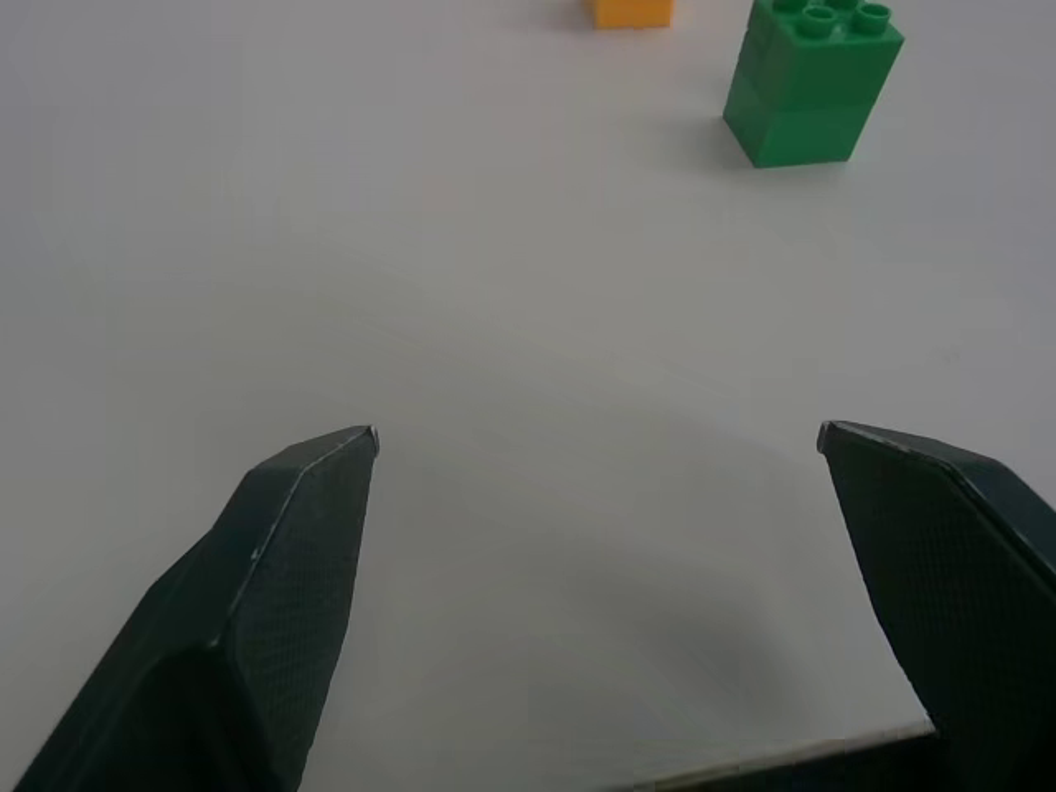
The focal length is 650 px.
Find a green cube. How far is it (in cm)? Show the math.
Position in the image: (810, 80)
Edges: (736, 63), (875, 100)
Size in the image = √((875 - 736)² + (100 - 63)²) = 144 px
Physical size ≈ 3.9 cm
Distance = focal length × physical size / size in the image = 650 × 3.9 / 144 = 17.6 cm
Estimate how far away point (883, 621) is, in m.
0.083
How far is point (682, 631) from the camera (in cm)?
9.7
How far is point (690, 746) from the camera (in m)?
0.088
